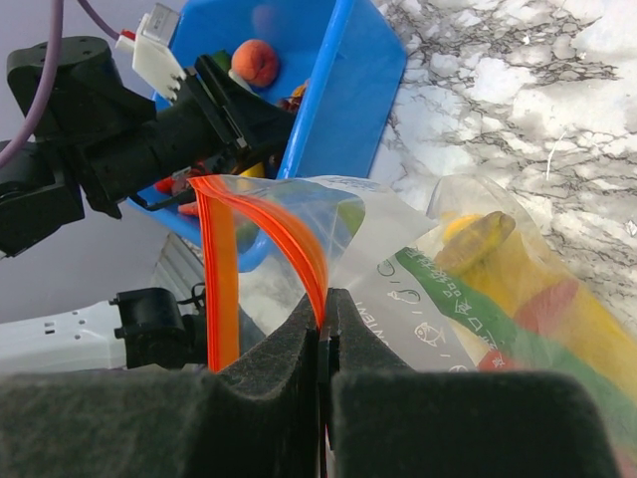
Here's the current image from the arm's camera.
In this image, the depth of the spot at pixel 133,318 is roughly 0.49 metres.
The depth of the spot at pixel 474,194 is 0.37 metres.
The z-distance from the camera to the spot at pixel 35,273 is 0.71 metres.
The spot at pixel 588,119 is at a depth of 0.31 metres.
The spot at pixel 143,146 lies at roughly 0.36 metres from the camera.
The spot at pixel 68,276 lies at a distance from the spot at pixel 35,273 of about 0.05 metres.
For the spot at pixel 93,318 versus the spot at pixel 68,276, closer to the camera is the spot at pixel 93,318.
